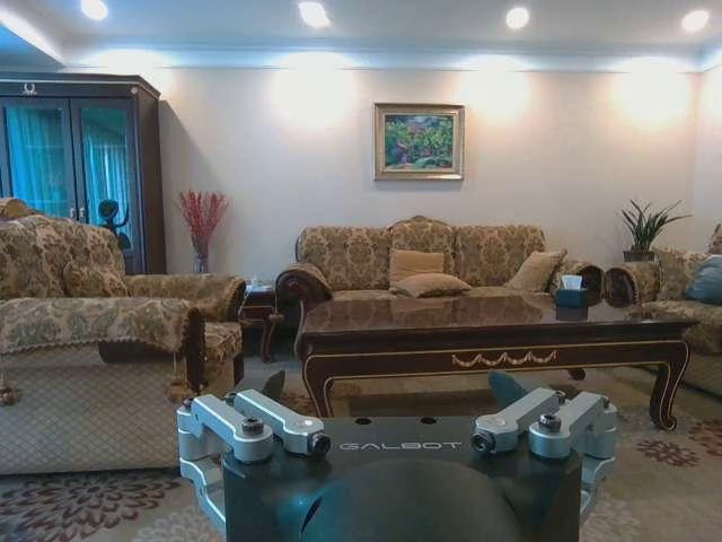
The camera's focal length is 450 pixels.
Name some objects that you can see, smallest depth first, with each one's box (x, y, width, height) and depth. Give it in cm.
- floral rug: [0, 369, 722, 173], 153.7 cm
- patterned sofa: [0, 200, 245, 274], 155.8 cm
- beige throw pillow: [63, 261, 67, 37], 187.1 cm
- blue tissue box: [555, 288, 34, 20], 222.8 cm
- beige throw pillow: [654, 248, 54, 52], 270.7 cm
- patterned sofa: [605, 226, 117, 169], 277.1 cm
- beige throw pillow: [391, 273, 79, 25], 305.3 cm
- wooden side table: [240, 283, 43, 79], 305.6 cm
- dark wooden cabinet: [0, 73, 166, 200], 326.5 cm
- beige throw pillow: [505, 250, 62, 42], 331.0 cm
- beige throw pillow: [389, 250, 55, 37], 354.9 cm
- patterned sofa: [276, 216, 328, 98], 357.7 cm
- glass vase: [193, 252, 16, 21], 365.0 cm
- red flower: [179, 190, 50, 69], 368.2 cm
- green potted plant: [622, 200, 67, 62], 385.0 cm
- framed painting: [375, 103, 90, 78], 386.1 cm

